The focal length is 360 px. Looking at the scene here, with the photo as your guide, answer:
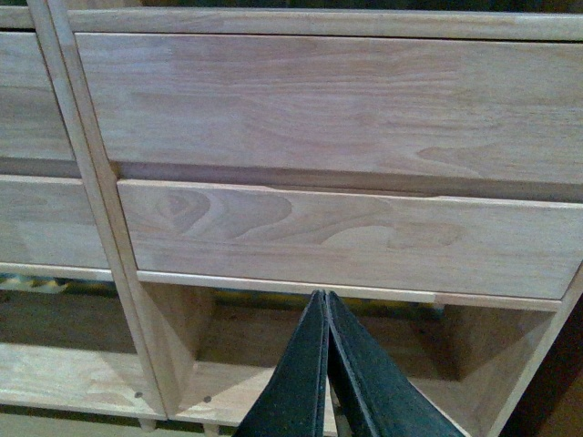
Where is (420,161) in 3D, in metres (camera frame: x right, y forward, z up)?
(0.131, 0.368, 0.062)

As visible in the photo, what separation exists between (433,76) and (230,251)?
29.3 cm

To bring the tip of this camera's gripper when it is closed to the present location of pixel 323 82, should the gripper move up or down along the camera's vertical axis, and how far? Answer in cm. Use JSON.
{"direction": "up", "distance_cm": 15.2}

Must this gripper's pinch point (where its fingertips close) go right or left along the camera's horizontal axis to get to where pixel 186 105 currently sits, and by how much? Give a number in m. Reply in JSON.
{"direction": "left", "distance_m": 0.112}

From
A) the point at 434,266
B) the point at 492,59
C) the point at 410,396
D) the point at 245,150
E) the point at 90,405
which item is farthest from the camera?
the point at 90,405

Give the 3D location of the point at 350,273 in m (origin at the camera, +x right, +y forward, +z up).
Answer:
(0.073, 0.451, -0.064)

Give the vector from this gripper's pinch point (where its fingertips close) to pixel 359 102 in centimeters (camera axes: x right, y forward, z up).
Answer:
(5.6, 24.1, 13.6)

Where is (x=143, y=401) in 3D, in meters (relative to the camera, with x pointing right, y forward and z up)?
(-0.281, 0.684, -0.340)

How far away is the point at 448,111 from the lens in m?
0.338

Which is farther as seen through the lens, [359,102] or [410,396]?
[359,102]

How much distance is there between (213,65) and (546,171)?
344 millimetres

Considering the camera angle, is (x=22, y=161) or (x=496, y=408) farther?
(x=496, y=408)

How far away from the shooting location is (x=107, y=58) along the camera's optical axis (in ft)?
1.128

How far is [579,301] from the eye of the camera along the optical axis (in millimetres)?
509

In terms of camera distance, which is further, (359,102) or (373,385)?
(359,102)

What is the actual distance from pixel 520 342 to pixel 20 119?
0.705 m

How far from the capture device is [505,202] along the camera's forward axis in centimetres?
38.4

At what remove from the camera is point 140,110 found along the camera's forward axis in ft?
1.206

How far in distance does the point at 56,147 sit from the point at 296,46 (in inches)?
11.36

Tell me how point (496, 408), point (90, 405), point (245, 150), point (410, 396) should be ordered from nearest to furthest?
1. point (410, 396)
2. point (245, 150)
3. point (496, 408)
4. point (90, 405)

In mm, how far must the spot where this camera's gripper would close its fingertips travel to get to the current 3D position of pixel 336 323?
17

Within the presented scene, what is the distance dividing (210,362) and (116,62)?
594 millimetres

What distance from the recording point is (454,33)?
0.304 metres

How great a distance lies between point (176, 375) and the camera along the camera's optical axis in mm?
666

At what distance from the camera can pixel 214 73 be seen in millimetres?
341

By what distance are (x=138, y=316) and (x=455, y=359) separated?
61.9 cm

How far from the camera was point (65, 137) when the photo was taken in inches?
15.53
